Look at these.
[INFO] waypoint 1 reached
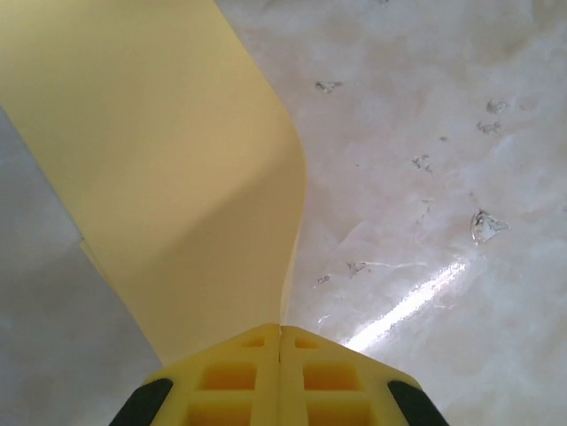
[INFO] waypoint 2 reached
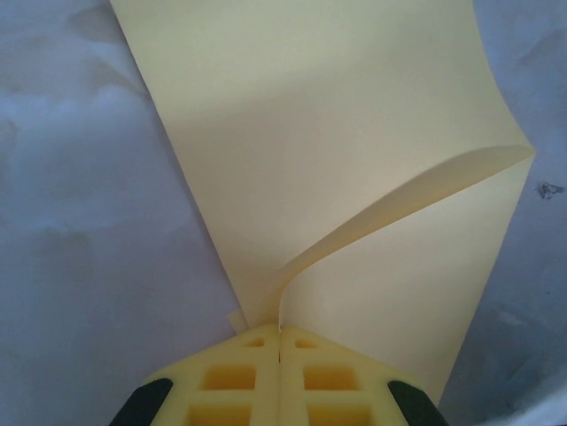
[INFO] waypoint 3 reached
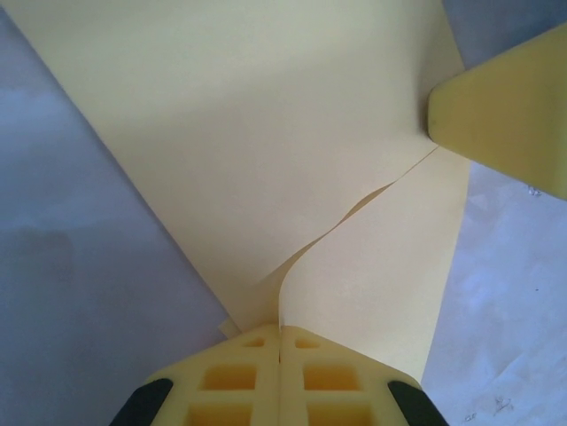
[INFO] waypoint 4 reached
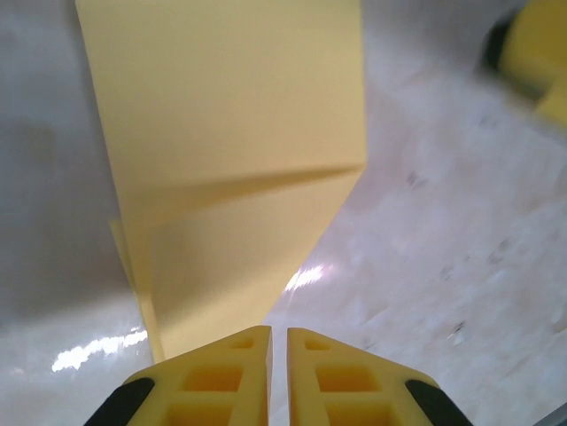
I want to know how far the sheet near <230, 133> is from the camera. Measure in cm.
12.4
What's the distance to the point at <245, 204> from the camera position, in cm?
13.1
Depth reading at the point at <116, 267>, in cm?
11.7
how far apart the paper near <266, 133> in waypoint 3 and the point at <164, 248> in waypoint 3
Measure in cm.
3.7
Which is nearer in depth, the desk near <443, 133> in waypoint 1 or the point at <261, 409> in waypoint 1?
point at <261, 409> in waypoint 1
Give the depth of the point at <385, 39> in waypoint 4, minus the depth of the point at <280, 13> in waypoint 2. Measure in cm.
5.9
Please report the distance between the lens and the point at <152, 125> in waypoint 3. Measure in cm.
7.7
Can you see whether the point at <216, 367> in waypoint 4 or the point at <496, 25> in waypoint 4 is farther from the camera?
point at <496, 25> in waypoint 4
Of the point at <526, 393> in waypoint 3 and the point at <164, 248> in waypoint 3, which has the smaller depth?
point at <164, 248> in waypoint 3
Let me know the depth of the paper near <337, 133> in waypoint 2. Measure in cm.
9.2
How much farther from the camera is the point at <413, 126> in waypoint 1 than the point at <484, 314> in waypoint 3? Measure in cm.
3.8
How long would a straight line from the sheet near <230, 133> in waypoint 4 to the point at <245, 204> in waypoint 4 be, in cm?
2.6
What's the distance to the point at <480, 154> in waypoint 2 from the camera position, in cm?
10.8
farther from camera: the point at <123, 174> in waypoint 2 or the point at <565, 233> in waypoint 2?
point at <565, 233> in waypoint 2
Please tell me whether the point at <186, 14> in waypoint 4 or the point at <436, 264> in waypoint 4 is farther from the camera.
point at <436, 264> in waypoint 4
